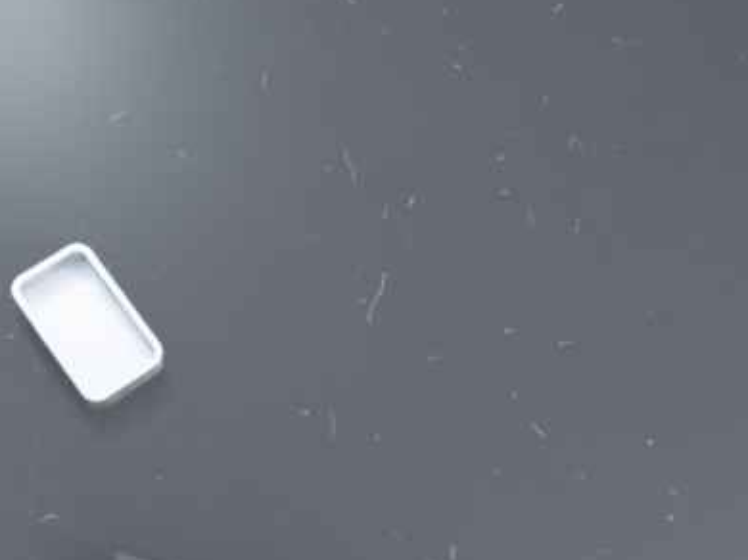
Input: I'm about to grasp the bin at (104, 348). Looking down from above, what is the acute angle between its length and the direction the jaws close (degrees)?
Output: 53°
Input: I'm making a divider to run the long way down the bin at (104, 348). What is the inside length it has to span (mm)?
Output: 61mm
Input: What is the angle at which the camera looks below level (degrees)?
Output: 66°
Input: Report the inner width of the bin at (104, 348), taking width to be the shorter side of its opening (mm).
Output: 33mm
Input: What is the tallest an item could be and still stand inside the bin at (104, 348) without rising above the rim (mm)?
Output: 12mm
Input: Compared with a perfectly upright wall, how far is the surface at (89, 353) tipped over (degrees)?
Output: 90°
